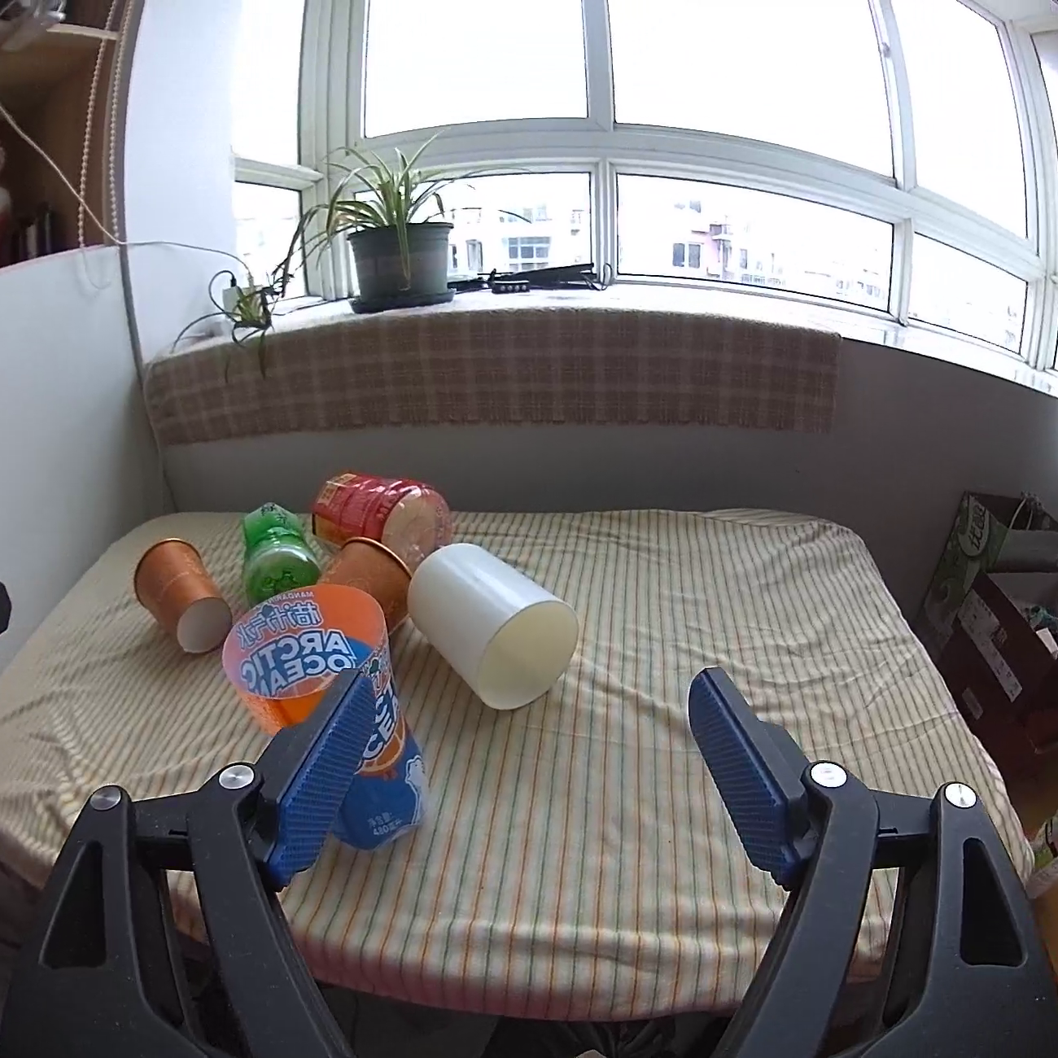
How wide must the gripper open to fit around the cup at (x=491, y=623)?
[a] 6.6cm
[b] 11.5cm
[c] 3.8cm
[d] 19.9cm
a
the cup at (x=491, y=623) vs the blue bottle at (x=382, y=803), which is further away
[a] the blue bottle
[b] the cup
b
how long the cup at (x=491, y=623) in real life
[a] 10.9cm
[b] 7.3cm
a
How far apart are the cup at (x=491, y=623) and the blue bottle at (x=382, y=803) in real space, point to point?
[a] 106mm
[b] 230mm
a
